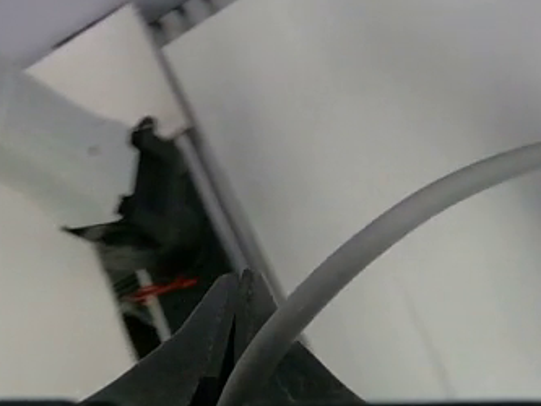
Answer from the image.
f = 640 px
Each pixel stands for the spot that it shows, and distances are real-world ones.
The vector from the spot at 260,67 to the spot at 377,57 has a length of 4.3 inches.
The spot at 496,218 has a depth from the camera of 18.5 inches.
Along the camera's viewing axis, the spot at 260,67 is 23.4 inches out.
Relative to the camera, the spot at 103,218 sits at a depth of 16.1 inches.
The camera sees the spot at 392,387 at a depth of 17.8 inches.
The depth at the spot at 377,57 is 21.8 inches.
